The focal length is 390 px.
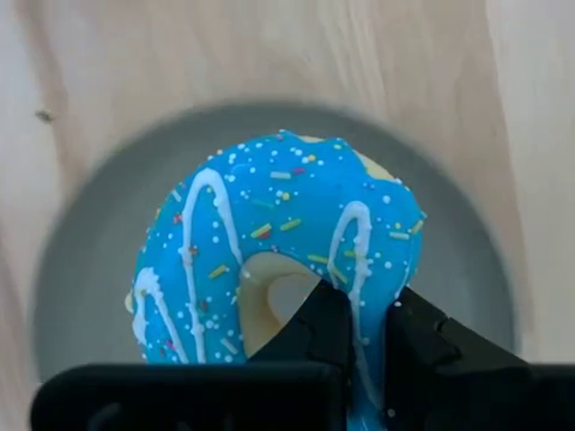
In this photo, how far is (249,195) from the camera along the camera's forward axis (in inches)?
3.60

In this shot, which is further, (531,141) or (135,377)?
(531,141)

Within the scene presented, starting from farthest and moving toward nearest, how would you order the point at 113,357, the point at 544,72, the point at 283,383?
the point at 113,357, the point at 544,72, the point at 283,383

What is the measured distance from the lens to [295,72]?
0.535 ft

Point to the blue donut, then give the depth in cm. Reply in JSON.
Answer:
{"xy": [276, 256], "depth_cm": 9.3}

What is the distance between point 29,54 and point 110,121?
0.04 m

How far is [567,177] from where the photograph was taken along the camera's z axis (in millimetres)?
153

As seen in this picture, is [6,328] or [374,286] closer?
[374,286]

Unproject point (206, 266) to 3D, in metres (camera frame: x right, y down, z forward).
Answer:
(-0.019, 0.012, 0.094)

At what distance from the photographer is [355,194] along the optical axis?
0.274 ft

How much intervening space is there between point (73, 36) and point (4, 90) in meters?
0.04

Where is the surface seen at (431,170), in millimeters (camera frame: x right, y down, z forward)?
(61, -19, 160)

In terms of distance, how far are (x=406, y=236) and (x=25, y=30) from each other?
0.615 ft

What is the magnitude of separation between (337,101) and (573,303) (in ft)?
0.44

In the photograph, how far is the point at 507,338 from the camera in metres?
0.16

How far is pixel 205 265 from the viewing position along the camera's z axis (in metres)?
0.09

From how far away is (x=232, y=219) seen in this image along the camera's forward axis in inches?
3.66

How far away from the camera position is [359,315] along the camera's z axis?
0.08 meters
